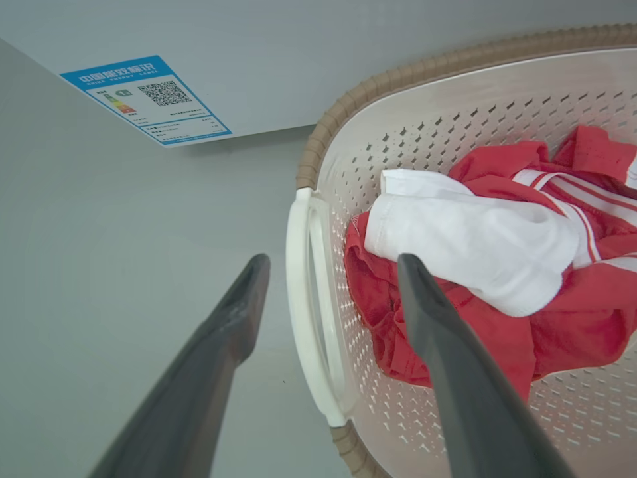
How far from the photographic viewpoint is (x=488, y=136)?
22.7cm

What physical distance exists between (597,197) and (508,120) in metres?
0.082

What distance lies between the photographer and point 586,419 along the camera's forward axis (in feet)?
0.681

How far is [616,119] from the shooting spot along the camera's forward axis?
206mm

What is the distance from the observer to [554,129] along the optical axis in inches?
8.80

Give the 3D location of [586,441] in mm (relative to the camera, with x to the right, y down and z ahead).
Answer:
(179, 135, 194)

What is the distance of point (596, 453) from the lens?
18.4 cm

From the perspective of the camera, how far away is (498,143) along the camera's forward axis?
0.764 feet

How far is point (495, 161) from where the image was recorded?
8.88 inches

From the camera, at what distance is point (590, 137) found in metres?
0.214

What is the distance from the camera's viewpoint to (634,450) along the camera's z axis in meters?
0.178

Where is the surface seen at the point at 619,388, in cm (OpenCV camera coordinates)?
(22.5, 11.2, 21.8)

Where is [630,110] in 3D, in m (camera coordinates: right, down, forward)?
(0.205, -0.085, 0.198)
